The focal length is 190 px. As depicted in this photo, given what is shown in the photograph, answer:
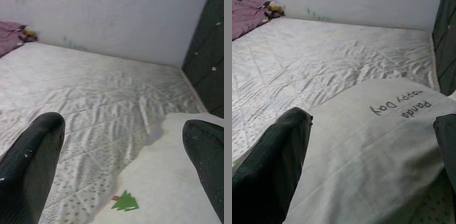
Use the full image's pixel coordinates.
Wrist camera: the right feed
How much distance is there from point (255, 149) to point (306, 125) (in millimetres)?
30

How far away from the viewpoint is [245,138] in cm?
55.1

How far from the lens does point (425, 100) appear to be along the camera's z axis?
405 mm

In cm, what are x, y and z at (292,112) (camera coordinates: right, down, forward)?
(-2.3, 0.0, 8.8)

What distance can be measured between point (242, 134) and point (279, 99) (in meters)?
0.169

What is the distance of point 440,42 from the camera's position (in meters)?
0.777

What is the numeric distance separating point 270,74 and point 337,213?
0.689 metres

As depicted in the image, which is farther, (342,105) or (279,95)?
(279,95)

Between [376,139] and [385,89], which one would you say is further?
[385,89]

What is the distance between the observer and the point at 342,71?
795mm

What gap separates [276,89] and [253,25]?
75.1 cm

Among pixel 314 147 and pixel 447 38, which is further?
pixel 447 38

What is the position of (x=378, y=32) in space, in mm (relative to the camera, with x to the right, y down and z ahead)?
(198, -462, 1086)

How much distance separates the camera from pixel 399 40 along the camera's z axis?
984 millimetres

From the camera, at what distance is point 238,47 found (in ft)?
3.353

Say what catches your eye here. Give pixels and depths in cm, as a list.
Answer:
- pillow (372, 154): 30.1 cm

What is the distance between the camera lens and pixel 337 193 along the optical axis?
260mm

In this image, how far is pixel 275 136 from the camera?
0.227 feet
